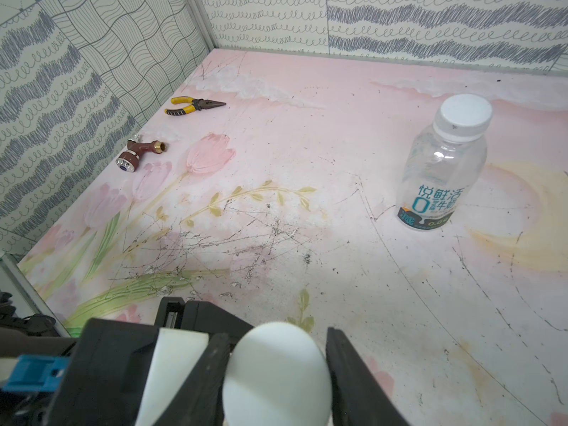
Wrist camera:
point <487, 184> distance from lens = 347 millimeters
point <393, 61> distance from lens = 533 millimeters
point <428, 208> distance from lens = 280 millimeters
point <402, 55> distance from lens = 524 millimeters
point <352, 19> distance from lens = 514 millimeters
